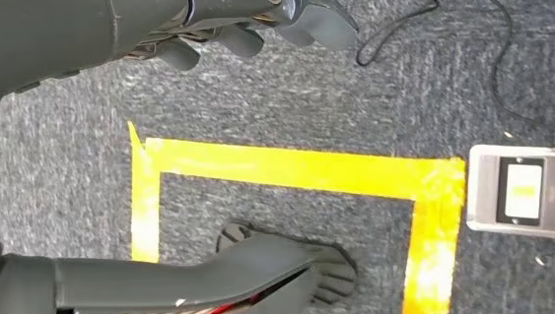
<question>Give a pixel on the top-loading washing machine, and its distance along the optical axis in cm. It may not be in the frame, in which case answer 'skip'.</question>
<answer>skip</answer>
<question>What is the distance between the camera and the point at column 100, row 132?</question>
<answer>about 77.7 centimetres</answer>
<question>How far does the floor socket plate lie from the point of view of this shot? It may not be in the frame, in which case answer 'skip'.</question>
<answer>about 59.2 centimetres</answer>
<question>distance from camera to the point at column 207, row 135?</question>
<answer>about 71.3 centimetres</answer>
